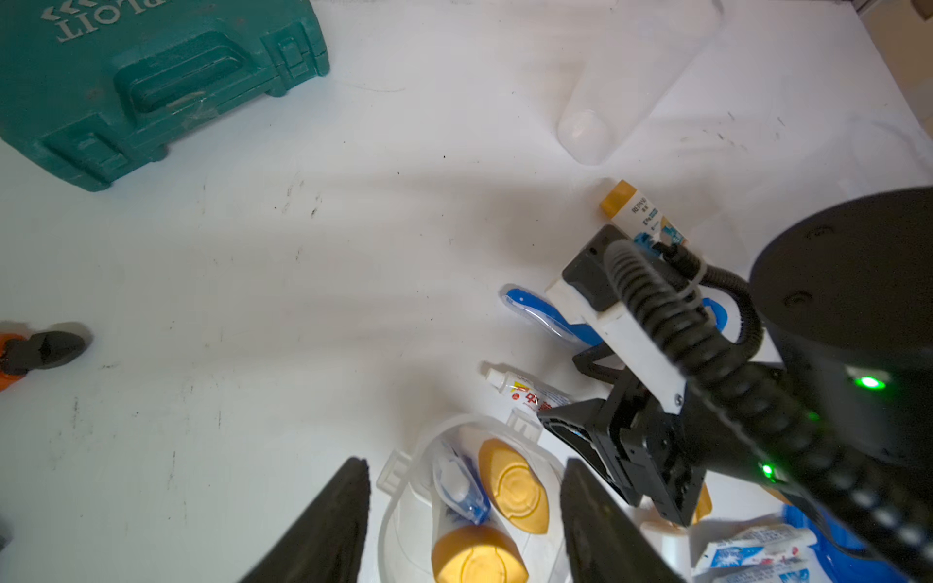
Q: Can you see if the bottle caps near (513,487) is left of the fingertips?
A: No
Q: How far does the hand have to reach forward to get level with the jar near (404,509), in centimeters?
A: 8.5cm or so.
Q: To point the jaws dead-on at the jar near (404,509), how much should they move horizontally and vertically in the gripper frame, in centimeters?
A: The alignment correction needed for the jar near (404,509) in the end effector's frame is 4.5cm to the left and 15.8cm down.
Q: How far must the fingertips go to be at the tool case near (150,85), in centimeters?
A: Approximately 37.4cm.
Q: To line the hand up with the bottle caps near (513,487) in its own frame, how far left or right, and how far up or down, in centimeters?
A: It's 2.2cm to the right and 5.5cm down in the gripper's frame.
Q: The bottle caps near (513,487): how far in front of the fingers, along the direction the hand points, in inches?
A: About 1.3in, forward only.
